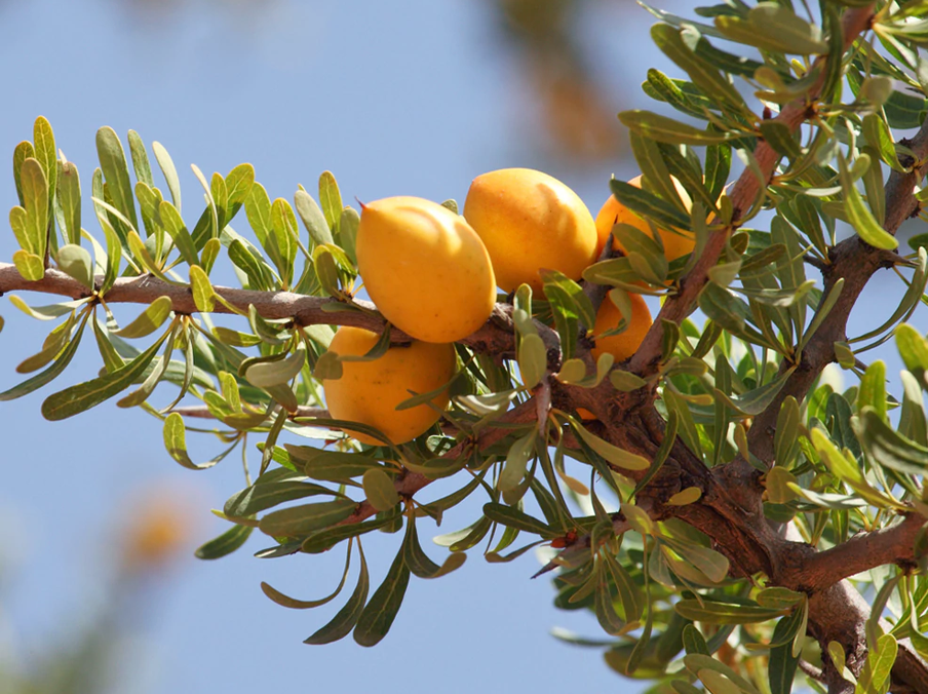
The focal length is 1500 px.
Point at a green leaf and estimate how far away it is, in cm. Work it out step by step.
Location: (98, 387)
Edges: (44, 416), (167, 334)
Apparent size = sqrt((167 - 44)**2 + (416 - 334)**2) = 148 px
True size ~ 2.7 cm
Distance = focal length * true size / apparent size = 1500 * 2.7 / 148 = 27.4 cm
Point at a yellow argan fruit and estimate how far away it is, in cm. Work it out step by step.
Location: (425, 268)
Edges: (370, 202), (475, 330)
Apparent size = sqrt((475 - 370)**2 + (330 - 202)**2) = 166 px
True size ~ 2.9 cm
Distance = focal length * true size / apparent size = 1500 * 2.9 / 166 = 26.2 cm
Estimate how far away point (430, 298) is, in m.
0.260
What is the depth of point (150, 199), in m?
0.277
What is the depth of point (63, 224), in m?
0.281
